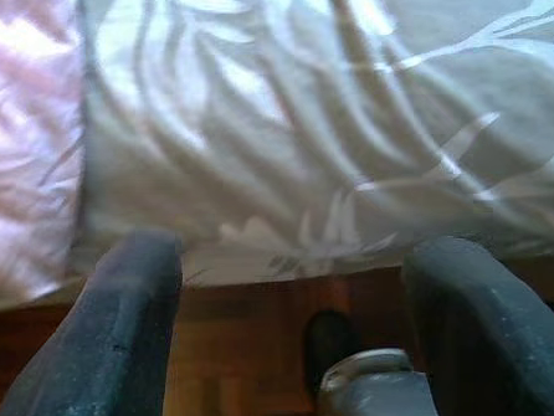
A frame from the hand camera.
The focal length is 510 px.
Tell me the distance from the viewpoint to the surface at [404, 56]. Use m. 0.249
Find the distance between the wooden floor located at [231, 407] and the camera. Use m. 0.665
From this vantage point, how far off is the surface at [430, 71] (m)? 0.250
